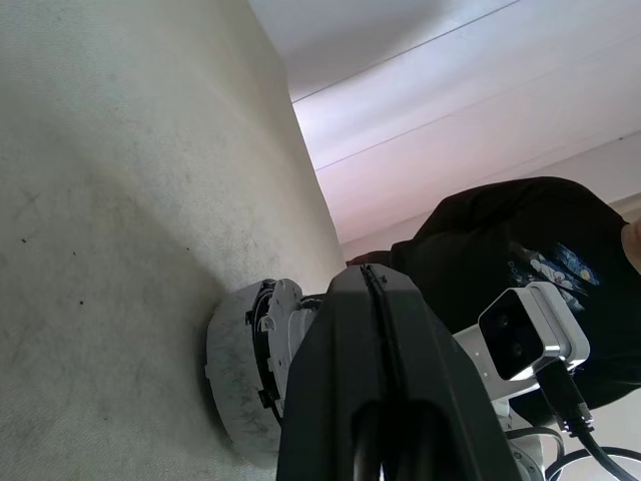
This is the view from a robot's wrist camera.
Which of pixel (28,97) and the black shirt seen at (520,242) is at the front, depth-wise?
pixel (28,97)
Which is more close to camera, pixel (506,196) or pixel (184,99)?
pixel (184,99)
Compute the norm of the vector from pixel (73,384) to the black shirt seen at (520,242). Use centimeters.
roughly 88.6 cm
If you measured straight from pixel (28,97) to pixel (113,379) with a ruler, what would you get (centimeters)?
roughly 10.6 cm
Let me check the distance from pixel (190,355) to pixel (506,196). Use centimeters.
roughly 88.8 cm
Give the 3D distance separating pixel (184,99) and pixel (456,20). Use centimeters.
roughly 77.4 cm
